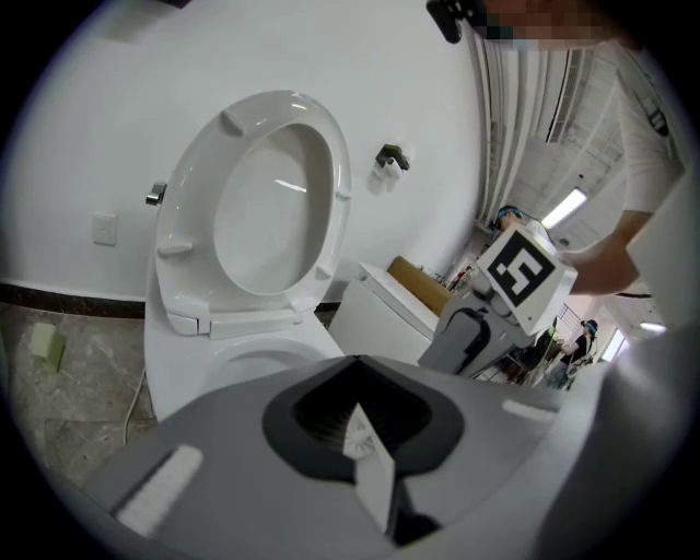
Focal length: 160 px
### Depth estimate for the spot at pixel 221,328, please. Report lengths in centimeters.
about 22.9 cm

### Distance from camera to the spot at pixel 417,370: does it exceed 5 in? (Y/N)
N

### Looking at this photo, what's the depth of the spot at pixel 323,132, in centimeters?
about 25.1 cm

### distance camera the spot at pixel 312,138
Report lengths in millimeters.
about 256 mm

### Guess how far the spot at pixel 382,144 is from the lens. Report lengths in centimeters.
about 68.1 cm

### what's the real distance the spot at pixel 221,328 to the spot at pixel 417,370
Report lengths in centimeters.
about 29.7 cm

